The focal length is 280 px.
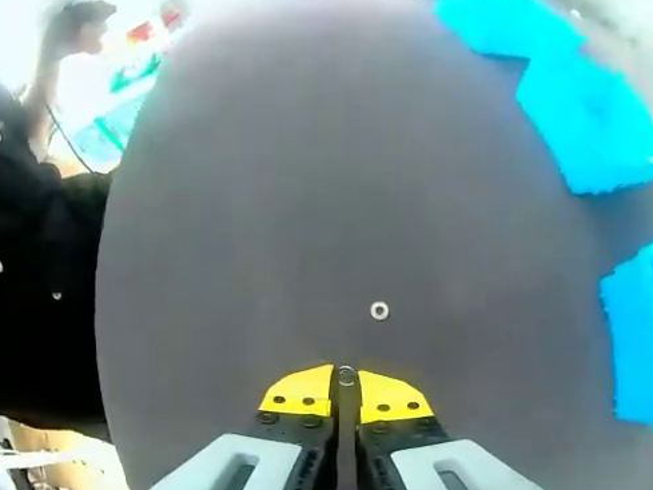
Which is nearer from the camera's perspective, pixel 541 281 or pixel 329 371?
pixel 329 371

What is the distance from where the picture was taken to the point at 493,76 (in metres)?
0.193

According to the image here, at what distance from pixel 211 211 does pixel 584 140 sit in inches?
10.00

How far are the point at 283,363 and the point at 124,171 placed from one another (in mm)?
201

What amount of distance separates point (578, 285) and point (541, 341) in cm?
5.0

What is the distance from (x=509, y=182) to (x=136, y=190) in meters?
0.269

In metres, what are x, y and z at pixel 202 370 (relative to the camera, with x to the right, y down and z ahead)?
(-0.069, 0.069, 0.134)

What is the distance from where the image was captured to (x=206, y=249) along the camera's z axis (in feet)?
0.519

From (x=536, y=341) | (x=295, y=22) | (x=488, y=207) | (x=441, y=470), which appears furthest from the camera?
(x=295, y=22)

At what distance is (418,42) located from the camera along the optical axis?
214mm

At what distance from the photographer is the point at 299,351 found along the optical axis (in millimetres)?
134

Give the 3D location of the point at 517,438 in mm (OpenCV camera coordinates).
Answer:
(102, 110, 102)

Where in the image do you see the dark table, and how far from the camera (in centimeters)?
[286,175], 17.0 centimeters

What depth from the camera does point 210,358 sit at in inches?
5.38

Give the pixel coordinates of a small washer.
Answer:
[345,375]

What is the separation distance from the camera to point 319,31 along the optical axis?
0.230 metres

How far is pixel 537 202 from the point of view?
0.148 metres

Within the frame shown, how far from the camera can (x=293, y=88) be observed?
198mm

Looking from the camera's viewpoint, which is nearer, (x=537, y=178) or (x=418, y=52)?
(x=537, y=178)
